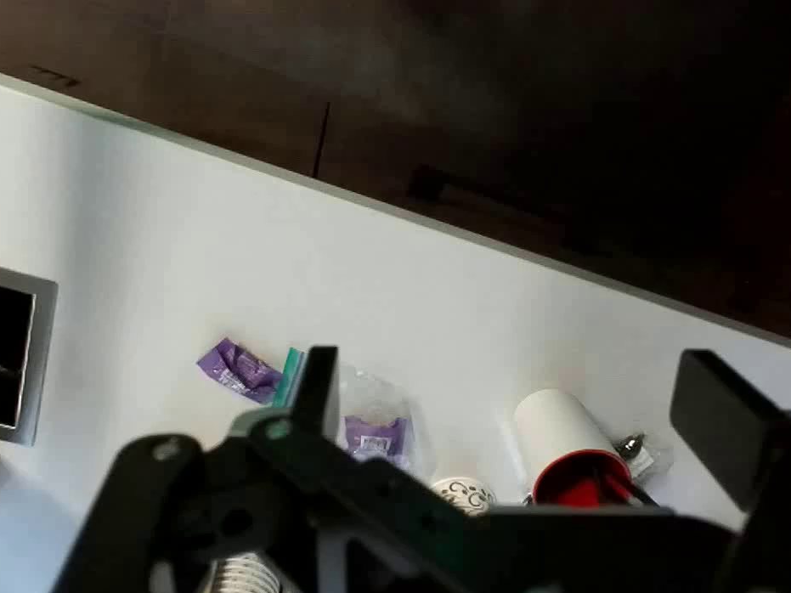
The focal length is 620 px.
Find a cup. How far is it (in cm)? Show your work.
Location: (556, 460)
Edge pixels: (522, 462), (608, 439)
Apparent size = sqrt((608 - 522)**2 + (462 - 439)**2) = 89 px
Physical size ~ 8.1 cm
Distance = focal length * physical size / apparent size = 620 * 8.1 / 89 = 56.4 cm
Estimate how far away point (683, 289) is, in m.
1.635
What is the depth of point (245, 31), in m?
1.349
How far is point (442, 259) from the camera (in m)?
0.569
